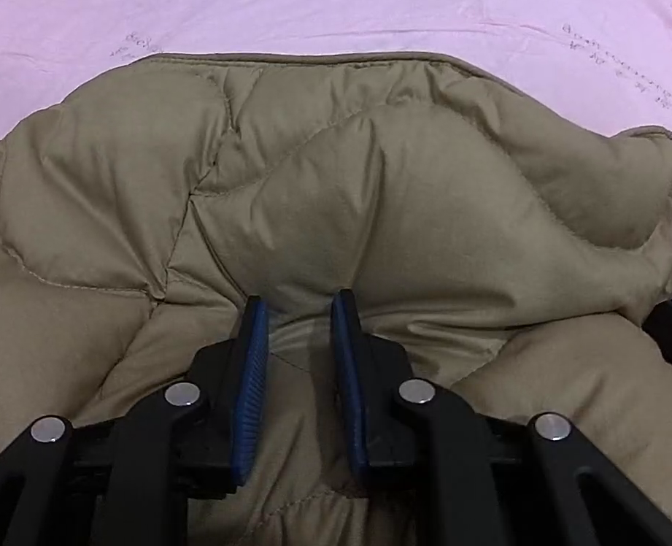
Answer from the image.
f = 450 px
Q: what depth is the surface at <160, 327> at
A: The camera is 114 mm from the surface at <160, 327>.
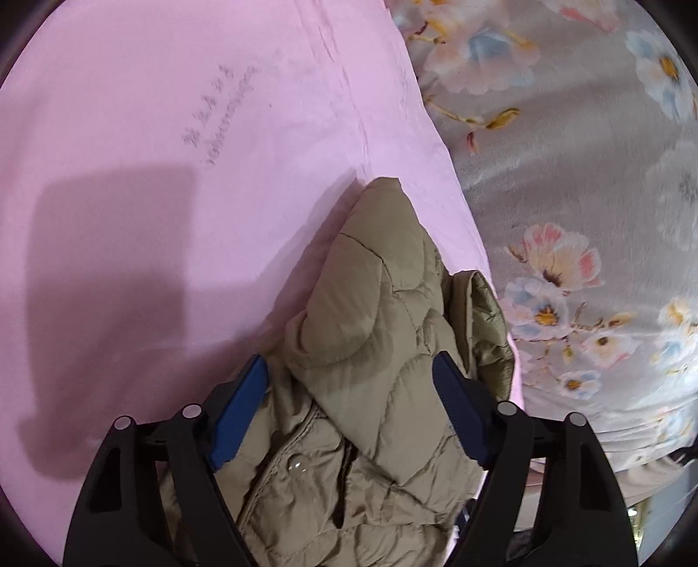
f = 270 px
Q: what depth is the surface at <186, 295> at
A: The camera is 105 mm from the surface at <186, 295>.
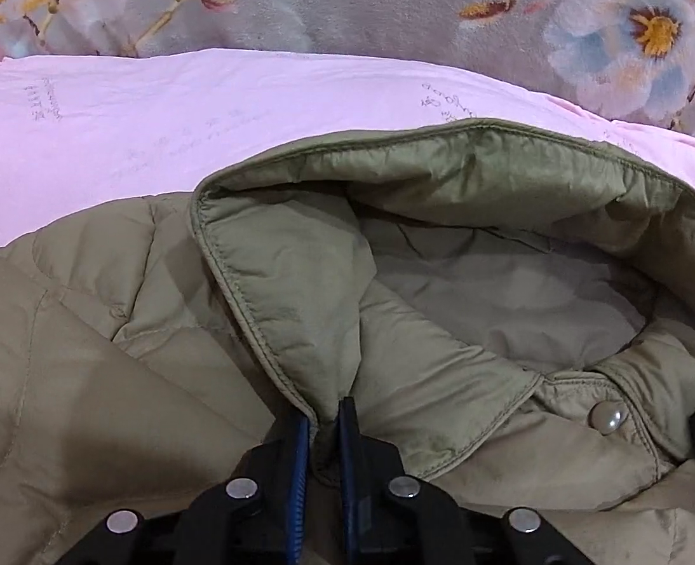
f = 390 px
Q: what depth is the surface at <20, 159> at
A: The camera is 189 mm from the surface at <20, 159>.
